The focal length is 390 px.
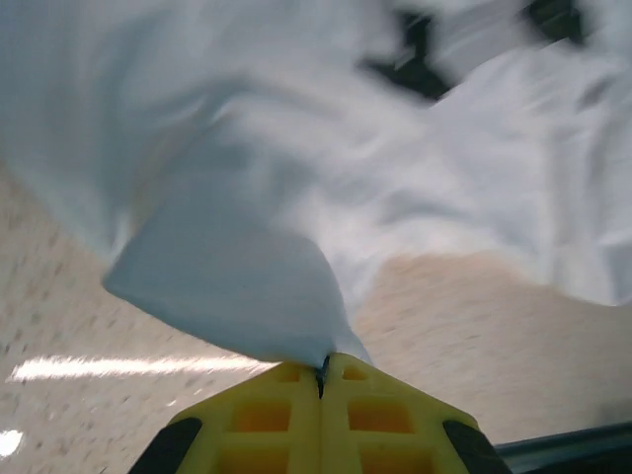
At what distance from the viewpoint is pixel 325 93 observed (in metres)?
0.227

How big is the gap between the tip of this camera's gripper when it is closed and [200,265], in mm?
116

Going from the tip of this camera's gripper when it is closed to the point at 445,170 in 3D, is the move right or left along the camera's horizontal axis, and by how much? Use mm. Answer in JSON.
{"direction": "right", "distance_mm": 92}

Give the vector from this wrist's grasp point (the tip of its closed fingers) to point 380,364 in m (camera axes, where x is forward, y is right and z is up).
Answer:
(0.176, 0.044, -0.056)

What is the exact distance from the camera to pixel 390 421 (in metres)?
0.070

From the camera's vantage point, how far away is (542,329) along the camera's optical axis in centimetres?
35.2

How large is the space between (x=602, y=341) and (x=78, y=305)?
0.479m

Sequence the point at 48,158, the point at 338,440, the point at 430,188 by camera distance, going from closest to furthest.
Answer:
the point at 338,440 → the point at 48,158 → the point at 430,188

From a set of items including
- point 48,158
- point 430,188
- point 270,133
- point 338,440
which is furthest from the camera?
point 430,188

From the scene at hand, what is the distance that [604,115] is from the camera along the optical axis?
0.358 metres

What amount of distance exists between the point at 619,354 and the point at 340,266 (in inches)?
15.21

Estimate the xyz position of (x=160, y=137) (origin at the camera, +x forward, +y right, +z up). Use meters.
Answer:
(0.190, -0.077, 0.049)

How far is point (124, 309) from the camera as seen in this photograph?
191 millimetres

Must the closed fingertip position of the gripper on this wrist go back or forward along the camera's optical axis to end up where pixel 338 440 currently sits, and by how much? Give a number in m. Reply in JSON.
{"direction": "back", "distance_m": 0.036}

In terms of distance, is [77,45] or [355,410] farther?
[77,45]

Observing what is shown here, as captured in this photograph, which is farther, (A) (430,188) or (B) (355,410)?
(A) (430,188)

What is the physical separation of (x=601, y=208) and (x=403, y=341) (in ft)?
0.829

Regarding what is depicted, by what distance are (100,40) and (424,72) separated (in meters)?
0.193

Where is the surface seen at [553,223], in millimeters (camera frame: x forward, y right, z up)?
(341, 212, 11)

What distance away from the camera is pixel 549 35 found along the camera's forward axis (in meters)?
0.314

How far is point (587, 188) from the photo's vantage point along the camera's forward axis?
0.356 m

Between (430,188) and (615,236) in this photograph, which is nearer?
(430,188)

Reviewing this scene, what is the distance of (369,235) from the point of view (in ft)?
0.813

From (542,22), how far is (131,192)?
1.102 ft

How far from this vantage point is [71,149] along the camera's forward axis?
17.4 cm

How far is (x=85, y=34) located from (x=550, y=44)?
0.339m

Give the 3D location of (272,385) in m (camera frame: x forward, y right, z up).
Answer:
(0.074, -0.008, -0.029)
